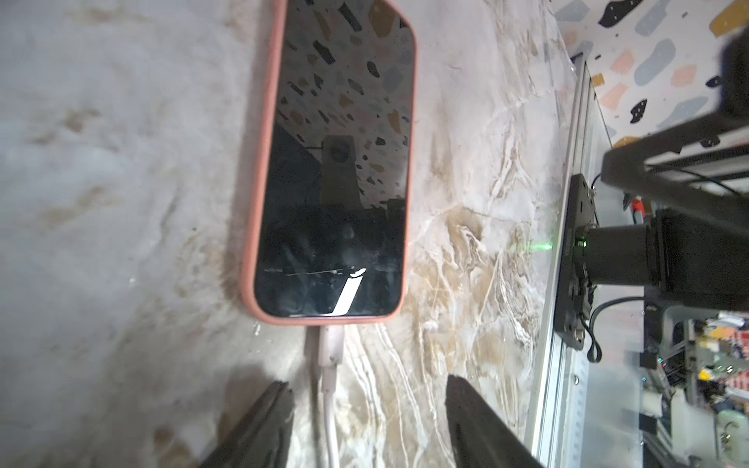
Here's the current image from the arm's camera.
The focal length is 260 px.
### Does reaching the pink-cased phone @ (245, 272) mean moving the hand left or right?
left

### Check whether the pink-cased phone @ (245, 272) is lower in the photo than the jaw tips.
no

